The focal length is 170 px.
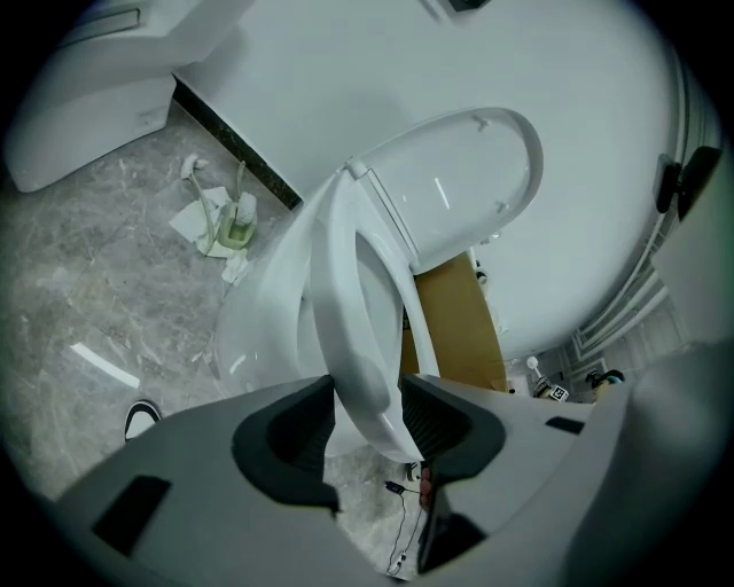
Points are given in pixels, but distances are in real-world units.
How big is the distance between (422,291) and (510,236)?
27.07 inches

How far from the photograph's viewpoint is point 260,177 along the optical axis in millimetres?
640

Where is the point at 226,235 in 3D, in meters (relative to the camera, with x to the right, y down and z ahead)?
(-0.450, -0.187, 0.454)

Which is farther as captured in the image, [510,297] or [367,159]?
[510,297]

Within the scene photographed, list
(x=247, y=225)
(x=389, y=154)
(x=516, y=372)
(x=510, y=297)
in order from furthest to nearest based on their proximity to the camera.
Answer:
(x=516, y=372) → (x=510, y=297) → (x=247, y=225) → (x=389, y=154)

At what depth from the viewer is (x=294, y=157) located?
58.1cm

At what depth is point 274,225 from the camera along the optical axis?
69.0 centimetres

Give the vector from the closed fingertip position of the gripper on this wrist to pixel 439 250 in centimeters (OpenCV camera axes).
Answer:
(23.2, -19.4, 41.8)

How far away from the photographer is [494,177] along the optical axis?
1.219ft

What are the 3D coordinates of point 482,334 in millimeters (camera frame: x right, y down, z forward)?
(298, 105, 388)

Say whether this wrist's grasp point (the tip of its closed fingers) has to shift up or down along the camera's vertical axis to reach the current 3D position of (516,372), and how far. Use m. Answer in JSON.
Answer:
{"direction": "down", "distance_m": 1.825}

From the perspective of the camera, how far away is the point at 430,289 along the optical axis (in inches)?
21.16

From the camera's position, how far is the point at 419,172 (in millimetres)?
383

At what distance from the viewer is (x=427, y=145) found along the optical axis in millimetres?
331

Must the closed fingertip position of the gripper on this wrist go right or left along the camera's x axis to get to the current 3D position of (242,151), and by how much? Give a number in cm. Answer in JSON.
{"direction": "left", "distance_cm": 54.8}

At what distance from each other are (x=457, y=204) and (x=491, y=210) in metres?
0.13

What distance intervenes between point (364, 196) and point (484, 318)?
0.44 m

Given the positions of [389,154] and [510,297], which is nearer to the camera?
[389,154]

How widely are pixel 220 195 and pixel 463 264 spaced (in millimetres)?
894

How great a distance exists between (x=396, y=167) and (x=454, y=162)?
0.16 metres

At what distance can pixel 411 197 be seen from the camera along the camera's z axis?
43.4 centimetres

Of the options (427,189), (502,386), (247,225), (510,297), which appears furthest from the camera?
(510,297)

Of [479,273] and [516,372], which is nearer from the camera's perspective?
[479,273]

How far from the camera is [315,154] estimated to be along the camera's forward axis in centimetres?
57.1

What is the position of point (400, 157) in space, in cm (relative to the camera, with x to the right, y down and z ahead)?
(8.6, -33.5, 35.7)

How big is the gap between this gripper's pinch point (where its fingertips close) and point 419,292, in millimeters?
478

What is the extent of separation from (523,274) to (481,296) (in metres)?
0.92
